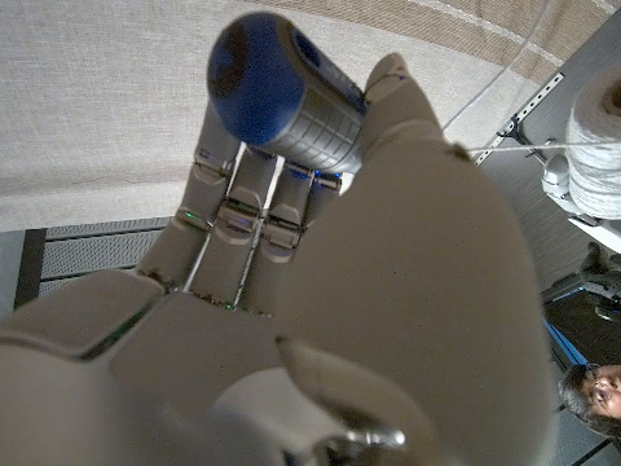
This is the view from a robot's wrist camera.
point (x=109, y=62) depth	0.426 metres
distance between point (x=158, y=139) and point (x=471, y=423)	0.626 metres
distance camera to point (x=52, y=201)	0.562 metres
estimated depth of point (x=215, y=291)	0.101 metres
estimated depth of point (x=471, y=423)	0.047 metres
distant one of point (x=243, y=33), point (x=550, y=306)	Point (x=550, y=306)
